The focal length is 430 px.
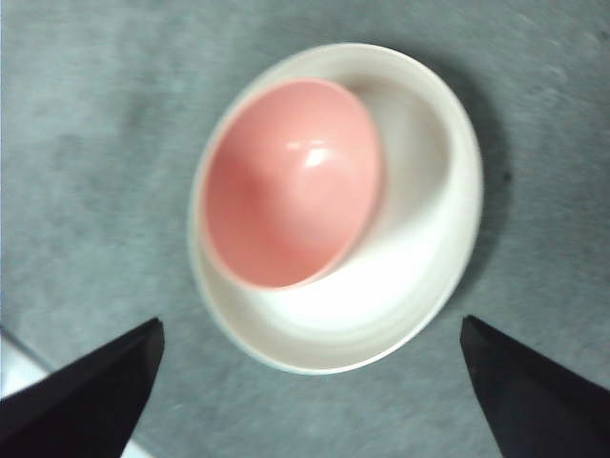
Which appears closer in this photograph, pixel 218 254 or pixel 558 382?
pixel 558 382

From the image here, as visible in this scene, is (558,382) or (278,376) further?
(278,376)

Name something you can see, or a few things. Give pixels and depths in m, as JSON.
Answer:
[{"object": "bowl", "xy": [291, 182], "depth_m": 0.296}, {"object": "plate", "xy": [434, 219], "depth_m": 0.247}]

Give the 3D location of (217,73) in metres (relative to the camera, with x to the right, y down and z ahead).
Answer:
(-0.079, -0.129, 0.361)

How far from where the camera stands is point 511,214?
23.0cm

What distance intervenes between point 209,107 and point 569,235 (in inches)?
11.01

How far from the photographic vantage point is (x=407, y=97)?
264 millimetres

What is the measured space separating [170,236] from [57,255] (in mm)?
168

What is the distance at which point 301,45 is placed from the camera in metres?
0.320

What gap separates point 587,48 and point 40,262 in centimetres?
51.4

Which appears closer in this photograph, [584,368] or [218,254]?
[584,368]

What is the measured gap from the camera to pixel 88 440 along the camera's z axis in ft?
0.292

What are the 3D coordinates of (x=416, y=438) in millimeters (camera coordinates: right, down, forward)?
(57, 116, 239)

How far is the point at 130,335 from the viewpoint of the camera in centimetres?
10.9

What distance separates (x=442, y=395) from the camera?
234 mm

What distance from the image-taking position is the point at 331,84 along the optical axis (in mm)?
232

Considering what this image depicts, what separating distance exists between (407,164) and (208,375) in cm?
21.0

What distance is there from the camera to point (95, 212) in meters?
0.423
